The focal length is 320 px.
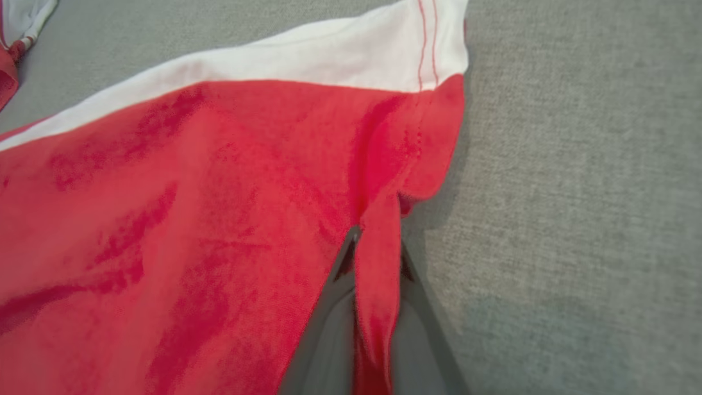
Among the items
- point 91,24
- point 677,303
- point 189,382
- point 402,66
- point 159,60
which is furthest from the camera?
point 91,24

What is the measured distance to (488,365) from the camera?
75mm

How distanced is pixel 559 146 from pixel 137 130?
16.5 centimetres

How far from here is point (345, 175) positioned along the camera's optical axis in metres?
0.104

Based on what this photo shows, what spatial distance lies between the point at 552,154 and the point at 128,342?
145 mm

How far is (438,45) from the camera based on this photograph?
0.110 m

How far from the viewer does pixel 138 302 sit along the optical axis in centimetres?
10.9

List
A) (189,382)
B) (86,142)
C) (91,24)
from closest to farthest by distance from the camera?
(189,382)
(86,142)
(91,24)

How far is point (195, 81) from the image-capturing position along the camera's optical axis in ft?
0.475

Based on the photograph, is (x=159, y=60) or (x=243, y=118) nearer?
(x=243, y=118)

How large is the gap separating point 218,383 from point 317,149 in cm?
7.8

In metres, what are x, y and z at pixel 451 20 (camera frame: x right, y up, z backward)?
(0.035, 0.062, -0.111)

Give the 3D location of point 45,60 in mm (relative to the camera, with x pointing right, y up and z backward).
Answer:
(-242, 108, -247)

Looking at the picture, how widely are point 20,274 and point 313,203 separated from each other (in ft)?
0.445

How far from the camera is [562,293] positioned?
0.075m

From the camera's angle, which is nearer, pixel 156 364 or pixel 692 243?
pixel 692 243

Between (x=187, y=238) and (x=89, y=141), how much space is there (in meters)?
0.089

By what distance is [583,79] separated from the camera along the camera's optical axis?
3.60 inches

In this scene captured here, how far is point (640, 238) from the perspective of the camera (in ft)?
0.239

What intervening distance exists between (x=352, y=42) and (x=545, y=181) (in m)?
0.087

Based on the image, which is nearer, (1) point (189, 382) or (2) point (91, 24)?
(1) point (189, 382)

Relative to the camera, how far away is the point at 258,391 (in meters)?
0.086

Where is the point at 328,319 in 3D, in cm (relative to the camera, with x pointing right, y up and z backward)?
(-0.5, -2.6, -6.6)
